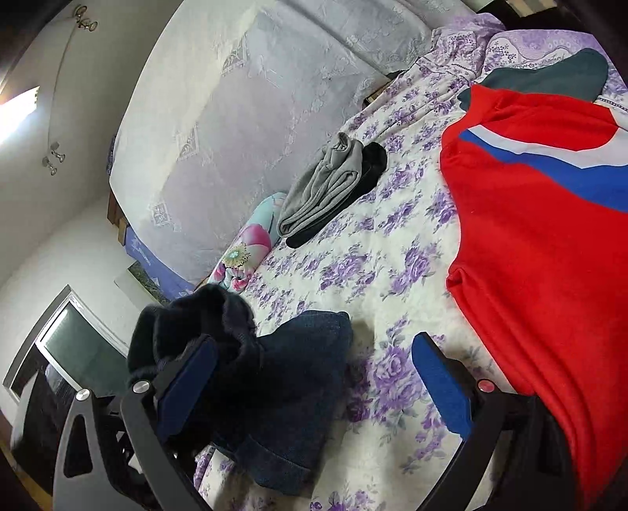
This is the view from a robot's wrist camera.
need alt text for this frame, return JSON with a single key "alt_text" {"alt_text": "Tilted view past two gripper fingers of clothes spread on a bed with a purple floral sheet"}
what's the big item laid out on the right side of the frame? a red garment with white and blue stripes
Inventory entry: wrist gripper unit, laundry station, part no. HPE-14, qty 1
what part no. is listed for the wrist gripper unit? The listed part number is HPE-14.
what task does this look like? Looks like handling or folding clothes on a bed.
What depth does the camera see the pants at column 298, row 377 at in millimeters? 153mm
